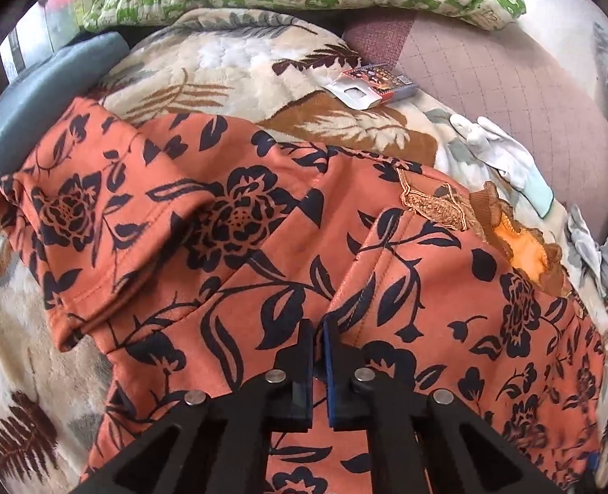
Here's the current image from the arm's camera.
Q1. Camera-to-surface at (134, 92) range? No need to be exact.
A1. Estimated at 0.20 m.

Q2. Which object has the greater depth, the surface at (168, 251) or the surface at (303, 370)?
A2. The surface at (168, 251) is further away.

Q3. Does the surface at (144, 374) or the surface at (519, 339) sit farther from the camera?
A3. The surface at (519, 339) is the more distant one.

